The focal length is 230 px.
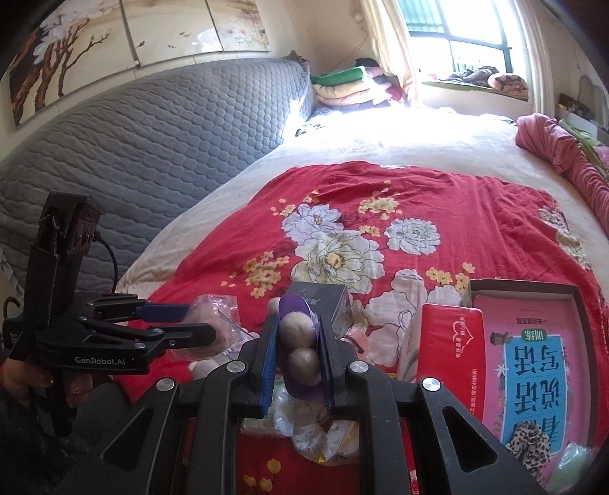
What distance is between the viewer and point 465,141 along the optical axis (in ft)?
2.320

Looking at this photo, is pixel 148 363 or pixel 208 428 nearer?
pixel 208 428

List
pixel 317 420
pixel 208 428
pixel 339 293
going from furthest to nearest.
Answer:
pixel 339 293 > pixel 317 420 > pixel 208 428

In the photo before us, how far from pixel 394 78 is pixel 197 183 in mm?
2308

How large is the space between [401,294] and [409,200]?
269 millimetres

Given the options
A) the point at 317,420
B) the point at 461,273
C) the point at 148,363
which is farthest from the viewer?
the point at 461,273

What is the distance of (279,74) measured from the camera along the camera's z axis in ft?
3.793

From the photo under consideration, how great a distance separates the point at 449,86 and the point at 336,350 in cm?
305.6

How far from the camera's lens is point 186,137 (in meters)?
0.710

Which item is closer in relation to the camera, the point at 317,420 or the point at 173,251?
the point at 317,420

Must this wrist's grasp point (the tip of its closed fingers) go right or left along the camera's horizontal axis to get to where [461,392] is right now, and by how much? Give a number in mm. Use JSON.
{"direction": "right", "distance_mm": 122}

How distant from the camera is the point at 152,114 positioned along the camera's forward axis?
1.897 feet

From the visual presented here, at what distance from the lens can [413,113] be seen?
47.22 inches

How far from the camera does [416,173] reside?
0.531 meters

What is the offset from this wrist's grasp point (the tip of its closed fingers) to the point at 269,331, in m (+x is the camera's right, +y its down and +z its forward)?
(-0.015, -0.004, -0.025)

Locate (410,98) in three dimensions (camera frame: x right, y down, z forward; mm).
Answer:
(1127, -1660, 1792)

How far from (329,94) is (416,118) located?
2.594ft

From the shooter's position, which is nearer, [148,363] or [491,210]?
[148,363]

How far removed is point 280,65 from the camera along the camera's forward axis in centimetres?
119.4

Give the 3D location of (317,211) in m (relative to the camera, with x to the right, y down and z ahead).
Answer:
(0.040, -0.112, 0.532)

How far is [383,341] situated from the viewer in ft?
0.854

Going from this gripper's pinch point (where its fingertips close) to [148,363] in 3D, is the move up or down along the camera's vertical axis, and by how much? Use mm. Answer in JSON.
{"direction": "down", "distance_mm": 24}

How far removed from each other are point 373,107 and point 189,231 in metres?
1.639

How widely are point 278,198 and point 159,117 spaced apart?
55.6 cm

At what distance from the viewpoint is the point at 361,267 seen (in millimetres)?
367

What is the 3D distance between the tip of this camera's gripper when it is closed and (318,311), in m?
0.125

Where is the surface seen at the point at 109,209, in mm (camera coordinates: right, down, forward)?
(-555, -148, 508)
